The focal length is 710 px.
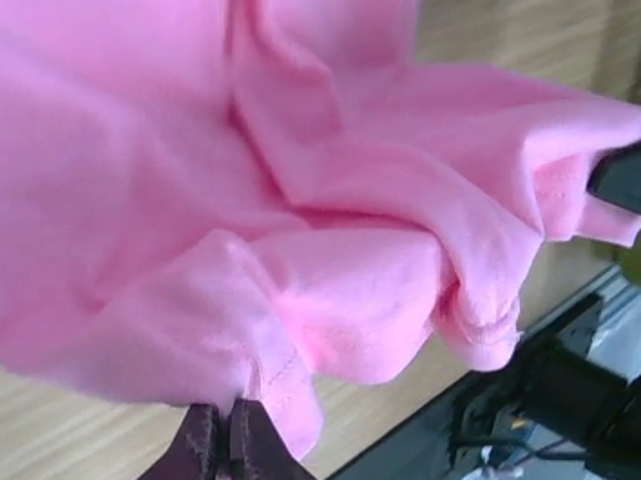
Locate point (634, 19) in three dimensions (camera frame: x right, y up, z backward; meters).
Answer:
(0.189, 0.133, -0.469)

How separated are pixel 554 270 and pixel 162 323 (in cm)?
43.1

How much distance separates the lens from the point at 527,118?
22.8 centimetres

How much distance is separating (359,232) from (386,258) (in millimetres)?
11

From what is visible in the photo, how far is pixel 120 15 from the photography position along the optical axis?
20.6 cm

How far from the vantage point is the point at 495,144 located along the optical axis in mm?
221

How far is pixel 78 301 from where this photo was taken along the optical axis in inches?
7.35

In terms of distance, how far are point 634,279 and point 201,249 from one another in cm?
47.0

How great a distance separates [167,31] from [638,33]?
0.362 m

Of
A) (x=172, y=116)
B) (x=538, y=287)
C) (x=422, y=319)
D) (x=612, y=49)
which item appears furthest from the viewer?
(x=538, y=287)

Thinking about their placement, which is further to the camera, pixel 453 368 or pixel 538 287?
pixel 538 287

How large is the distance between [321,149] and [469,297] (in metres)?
0.067

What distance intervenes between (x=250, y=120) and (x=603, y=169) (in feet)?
0.382

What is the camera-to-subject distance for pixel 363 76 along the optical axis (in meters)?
0.265

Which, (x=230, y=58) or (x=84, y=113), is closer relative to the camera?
(x=84, y=113)

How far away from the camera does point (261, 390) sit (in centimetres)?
14.9

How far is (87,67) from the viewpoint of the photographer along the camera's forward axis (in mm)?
203

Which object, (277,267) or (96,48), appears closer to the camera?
(277,267)

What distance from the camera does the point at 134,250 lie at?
8.02 inches

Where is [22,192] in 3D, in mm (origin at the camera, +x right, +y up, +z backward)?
(-83, 13, -193)

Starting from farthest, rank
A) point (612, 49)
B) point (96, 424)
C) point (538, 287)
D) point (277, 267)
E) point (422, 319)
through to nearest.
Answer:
point (538, 287)
point (612, 49)
point (96, 424)
point (422, 319)
point (277, 267)

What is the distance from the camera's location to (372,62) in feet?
0.897

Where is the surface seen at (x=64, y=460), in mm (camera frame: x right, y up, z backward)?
(-95, -82, -249)
